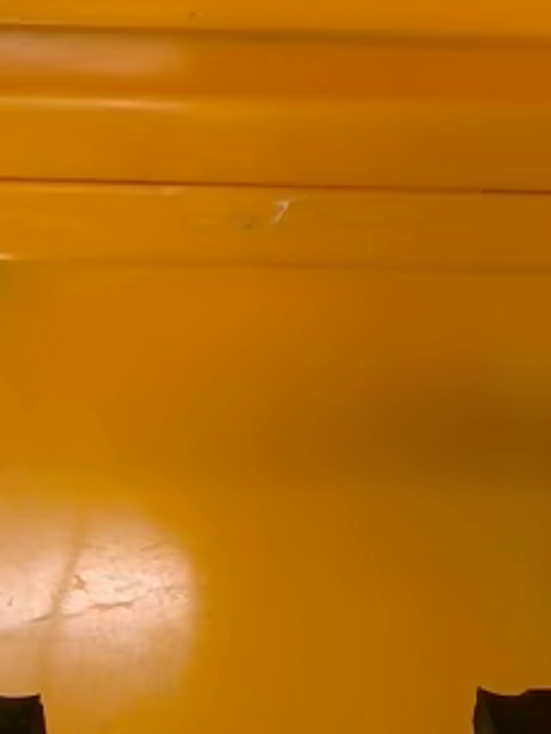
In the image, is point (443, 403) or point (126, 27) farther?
point (443, 403)

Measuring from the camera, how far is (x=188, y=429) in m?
0.254

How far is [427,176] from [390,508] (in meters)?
0.127

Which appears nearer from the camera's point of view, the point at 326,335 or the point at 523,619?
the point at 326,335

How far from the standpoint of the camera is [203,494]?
263 mm

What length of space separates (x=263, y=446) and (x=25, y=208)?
0.113 meters

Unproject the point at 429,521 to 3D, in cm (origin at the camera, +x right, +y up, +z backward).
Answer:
(4.3, -4.2, -26.8)

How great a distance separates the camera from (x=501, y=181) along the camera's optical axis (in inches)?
6.39

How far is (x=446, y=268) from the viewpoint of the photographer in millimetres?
169

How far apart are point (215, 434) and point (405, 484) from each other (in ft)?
0.177

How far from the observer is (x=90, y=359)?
0.804 feet

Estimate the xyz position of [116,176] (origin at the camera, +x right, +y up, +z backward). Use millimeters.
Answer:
(-27, 33, -161)

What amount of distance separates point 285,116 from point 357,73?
0.107ft

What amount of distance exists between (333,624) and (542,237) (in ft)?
0.507

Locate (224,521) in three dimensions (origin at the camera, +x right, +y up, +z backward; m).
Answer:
(-0.014, -0.042, -0.266)

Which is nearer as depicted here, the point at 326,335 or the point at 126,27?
the point at 126,27

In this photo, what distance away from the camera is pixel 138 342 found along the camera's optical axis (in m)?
0.243

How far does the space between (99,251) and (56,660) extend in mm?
163

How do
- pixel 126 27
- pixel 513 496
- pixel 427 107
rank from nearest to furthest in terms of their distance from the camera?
pixel 427 107 → pixel 126 27 → pixel 513 496

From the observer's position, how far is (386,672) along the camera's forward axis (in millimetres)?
290

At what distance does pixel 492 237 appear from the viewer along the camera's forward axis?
166mm

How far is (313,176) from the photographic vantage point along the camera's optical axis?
16.2 centimetres

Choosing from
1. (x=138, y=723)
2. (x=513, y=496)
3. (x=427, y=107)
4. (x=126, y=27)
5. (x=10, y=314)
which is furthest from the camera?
(x=138, y=723)
